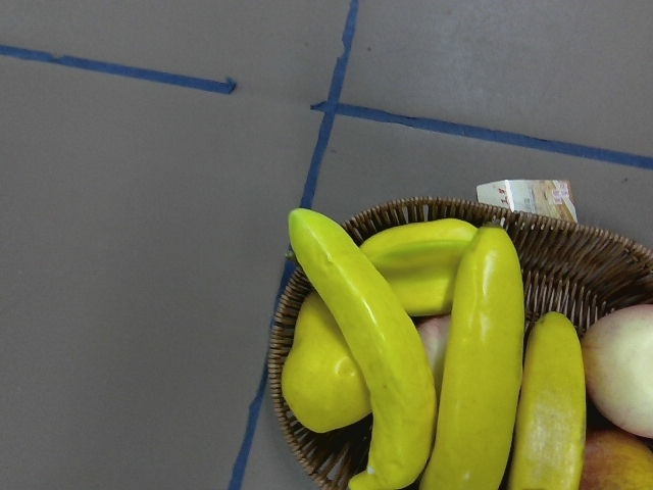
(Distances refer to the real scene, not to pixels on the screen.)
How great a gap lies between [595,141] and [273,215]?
265mm

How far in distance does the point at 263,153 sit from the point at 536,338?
255 mm

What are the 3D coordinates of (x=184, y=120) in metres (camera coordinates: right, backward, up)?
(-0.126, -0.415, 0.108)

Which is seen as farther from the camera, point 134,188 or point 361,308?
point 134,188

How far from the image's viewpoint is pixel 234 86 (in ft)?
1.36

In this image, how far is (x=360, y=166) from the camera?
39.2 cm

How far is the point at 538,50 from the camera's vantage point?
1.277 ft

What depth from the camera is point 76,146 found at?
42.3 centimetres

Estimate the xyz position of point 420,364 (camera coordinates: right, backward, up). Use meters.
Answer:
(0.054, -0.276, -0.071)

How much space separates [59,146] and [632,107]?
0.49 meters

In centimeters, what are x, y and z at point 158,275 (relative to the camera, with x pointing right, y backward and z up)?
(-14.3, -39.9, -2.7)

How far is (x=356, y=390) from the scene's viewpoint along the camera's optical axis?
29.0 centimetres

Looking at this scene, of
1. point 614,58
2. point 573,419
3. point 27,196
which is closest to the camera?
point 573,419

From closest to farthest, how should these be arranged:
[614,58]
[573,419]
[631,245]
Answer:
[573,419], [631,245], [614,58]

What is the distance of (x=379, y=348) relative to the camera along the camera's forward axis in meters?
0.27

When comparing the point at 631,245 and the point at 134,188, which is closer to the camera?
the point at 631,245

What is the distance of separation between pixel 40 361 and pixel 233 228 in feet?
0.66

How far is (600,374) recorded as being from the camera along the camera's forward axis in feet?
0.97

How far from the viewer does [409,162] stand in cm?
38.8

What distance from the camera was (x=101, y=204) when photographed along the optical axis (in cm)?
41.3

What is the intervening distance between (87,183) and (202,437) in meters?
0.24

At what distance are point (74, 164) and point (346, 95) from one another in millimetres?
249
